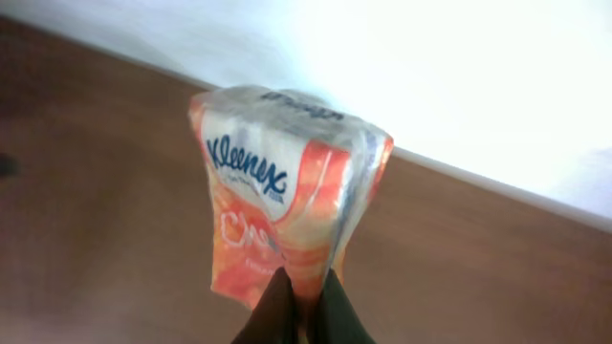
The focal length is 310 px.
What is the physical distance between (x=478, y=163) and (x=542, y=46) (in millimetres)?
204

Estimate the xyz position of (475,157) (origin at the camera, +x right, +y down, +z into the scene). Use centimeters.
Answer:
(24.6, -2.0, 44.0)

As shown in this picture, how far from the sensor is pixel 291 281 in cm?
8.1

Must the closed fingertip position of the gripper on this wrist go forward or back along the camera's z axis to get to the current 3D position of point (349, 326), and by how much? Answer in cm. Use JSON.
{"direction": "back", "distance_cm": 3.4}

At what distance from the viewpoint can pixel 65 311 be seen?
39.6 cm

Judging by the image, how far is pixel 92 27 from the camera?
496 millimetres

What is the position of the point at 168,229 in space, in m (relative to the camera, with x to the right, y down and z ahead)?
(-0.197, 0.086, 0.453)

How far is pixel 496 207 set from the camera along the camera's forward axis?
0.519 m

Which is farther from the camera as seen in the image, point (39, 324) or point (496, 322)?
point (496, 322)

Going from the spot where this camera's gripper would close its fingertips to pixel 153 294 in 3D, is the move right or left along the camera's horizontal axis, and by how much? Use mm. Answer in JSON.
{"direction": "left", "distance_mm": 201}

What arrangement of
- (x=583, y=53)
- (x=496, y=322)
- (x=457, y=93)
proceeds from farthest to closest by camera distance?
(x=496, y=322) > (x=457, y=93) > (x=583, y=53)

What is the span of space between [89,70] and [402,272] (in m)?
0.639

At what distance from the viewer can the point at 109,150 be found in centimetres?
49.7

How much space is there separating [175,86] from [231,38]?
20.5 centimetres

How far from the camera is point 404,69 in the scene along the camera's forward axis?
35.4 cm

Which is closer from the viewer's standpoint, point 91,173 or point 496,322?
point 496,322

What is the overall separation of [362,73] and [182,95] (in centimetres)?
33.7

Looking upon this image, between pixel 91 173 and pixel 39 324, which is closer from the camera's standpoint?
pixel 39 324

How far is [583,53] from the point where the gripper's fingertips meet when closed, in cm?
33.4

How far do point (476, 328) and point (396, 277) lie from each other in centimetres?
12.9

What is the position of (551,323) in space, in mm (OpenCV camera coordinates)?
(363, 223, 449)

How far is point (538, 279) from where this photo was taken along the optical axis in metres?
0.475

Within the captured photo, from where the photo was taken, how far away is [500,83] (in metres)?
0.325

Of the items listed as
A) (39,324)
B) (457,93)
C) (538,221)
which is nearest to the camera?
(457,93)

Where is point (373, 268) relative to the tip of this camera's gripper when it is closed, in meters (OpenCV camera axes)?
(0.104, 0.109, 0.363)

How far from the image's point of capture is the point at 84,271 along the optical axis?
418mm

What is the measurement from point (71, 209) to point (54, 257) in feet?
0.225
